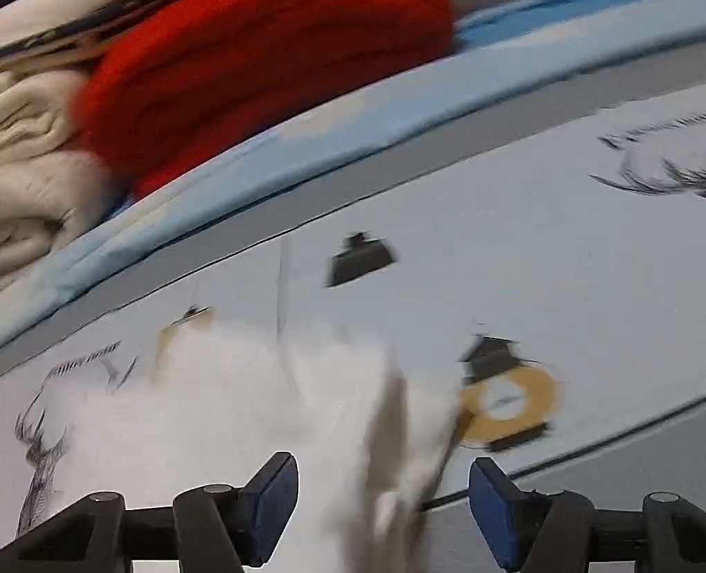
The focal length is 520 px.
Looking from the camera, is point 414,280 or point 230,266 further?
point 230,266

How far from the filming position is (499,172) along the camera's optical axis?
441mm

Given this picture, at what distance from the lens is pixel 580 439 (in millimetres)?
231

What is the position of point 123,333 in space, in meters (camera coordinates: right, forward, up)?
(-0.242, 0.510, -0.045)

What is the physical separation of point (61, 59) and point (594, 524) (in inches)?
37.96

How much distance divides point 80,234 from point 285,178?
40.0 centimetres

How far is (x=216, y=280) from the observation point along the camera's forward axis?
50.4cm

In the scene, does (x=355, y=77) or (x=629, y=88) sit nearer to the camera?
(x=629, y=88)

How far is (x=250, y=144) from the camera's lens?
71.0 centimetres

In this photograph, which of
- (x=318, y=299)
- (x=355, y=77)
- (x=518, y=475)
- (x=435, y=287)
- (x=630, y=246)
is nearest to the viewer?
(x=518, y=475)

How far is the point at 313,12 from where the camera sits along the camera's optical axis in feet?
2.097

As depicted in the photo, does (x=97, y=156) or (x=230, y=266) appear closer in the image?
(x=230, y=266)

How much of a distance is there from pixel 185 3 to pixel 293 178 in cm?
36.1

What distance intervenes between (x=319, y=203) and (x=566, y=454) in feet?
1.239

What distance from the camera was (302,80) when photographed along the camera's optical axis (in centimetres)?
72.4

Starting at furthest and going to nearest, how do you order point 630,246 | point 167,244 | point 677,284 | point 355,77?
point 355,77
point 167,244
point 630,246
point 677,284

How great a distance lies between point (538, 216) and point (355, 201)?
194 mm

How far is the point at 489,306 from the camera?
326 millimetres

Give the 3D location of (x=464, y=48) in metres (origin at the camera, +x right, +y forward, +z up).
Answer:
(0.165, 0.732, 0.372)

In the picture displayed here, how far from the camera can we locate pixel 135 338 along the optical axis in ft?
1.612

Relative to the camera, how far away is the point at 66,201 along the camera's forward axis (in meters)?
0.733

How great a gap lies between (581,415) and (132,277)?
54.3 centimetres

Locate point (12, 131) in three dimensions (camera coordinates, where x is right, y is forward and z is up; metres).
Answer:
(-0.593, 0.737, 0.288)
